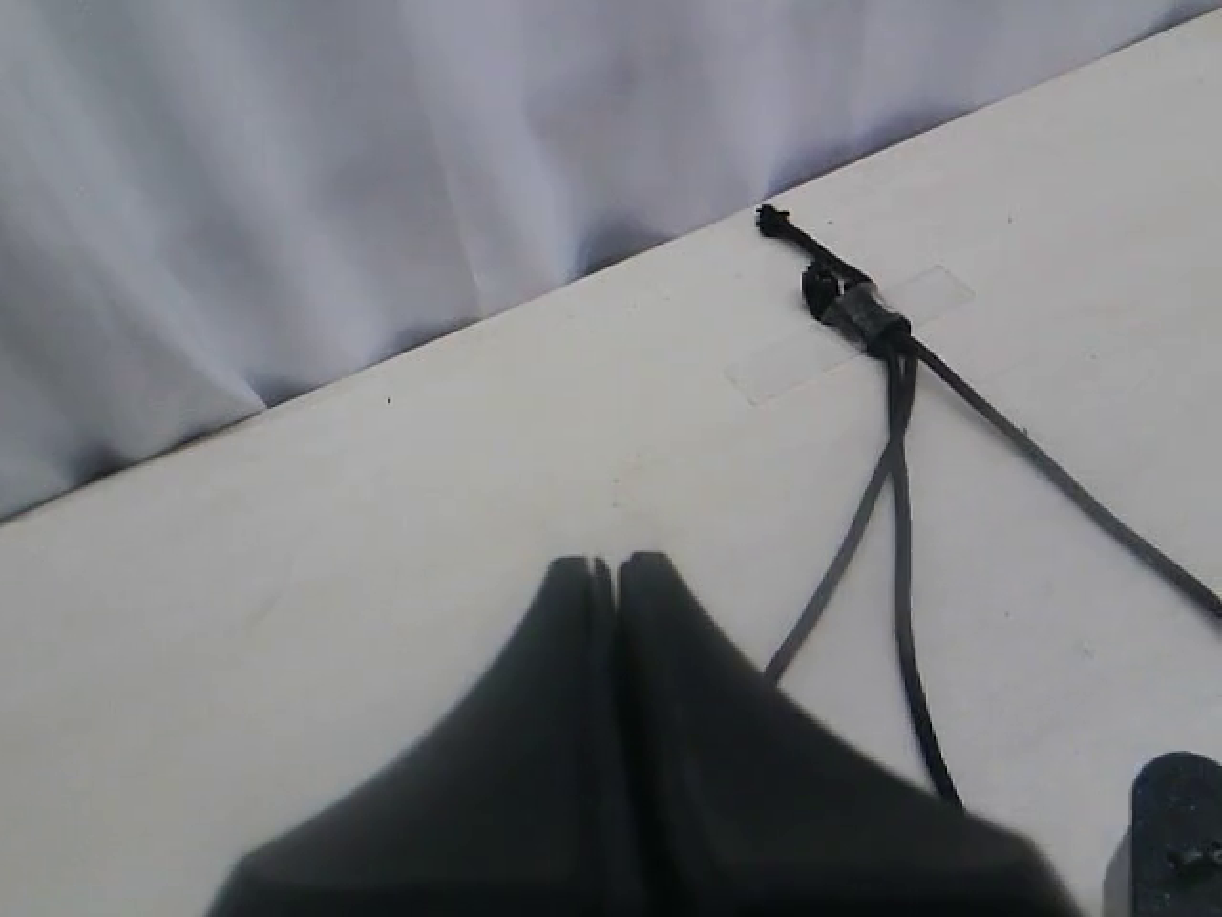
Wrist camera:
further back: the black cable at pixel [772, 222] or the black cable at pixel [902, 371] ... The black cable at pixel [772, 222]
